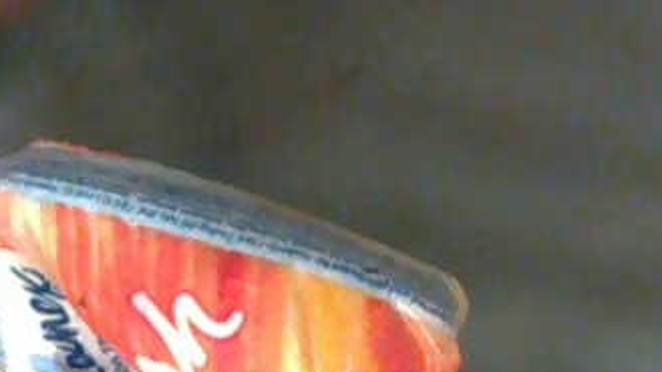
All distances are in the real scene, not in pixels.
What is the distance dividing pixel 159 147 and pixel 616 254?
11.5cm

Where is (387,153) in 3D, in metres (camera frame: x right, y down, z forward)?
(0.013, -0.008, 0.161)

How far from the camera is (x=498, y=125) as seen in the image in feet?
0.54

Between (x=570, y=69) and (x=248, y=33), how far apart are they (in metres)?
0.08

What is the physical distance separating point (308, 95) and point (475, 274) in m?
0.06

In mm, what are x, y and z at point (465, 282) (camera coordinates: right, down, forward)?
(33, 24, 161)

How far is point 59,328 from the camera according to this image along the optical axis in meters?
0.09

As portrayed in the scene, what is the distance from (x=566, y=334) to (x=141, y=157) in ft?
0.37

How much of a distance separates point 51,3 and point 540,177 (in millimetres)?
123

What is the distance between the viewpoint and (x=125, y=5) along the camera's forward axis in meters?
0.15

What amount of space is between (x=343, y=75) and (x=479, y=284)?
2.40 inches

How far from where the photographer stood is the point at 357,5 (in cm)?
16.2

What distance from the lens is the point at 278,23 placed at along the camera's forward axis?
6.29 inches

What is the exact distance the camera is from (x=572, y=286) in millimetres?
163

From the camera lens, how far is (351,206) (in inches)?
6.26

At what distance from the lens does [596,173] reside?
0.17 metres

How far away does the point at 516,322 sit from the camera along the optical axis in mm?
161

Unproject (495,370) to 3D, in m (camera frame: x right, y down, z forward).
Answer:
(0.040, 0.045, 0.160)
